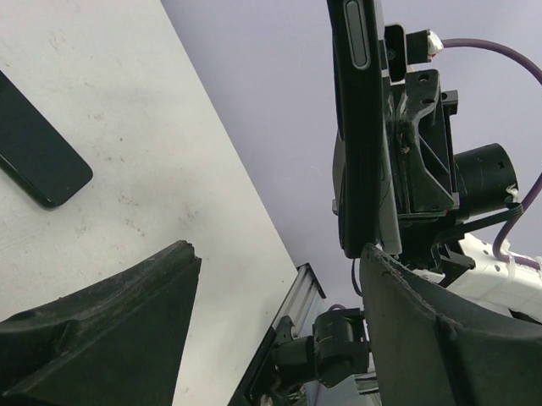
**For point (194, 345) and point (316, 251), which is farther from the camera?**
point (316, 251)

**Which of point (259, 322) and point (171, 259) is at the front, depth-wise?**
point (171, 259)

**How far is point (30, 302) from where the picture was taken? In m, please.**
0.288

**Pick the farther one: point (1, 276) or point (215, 230).**
point (215, 230)

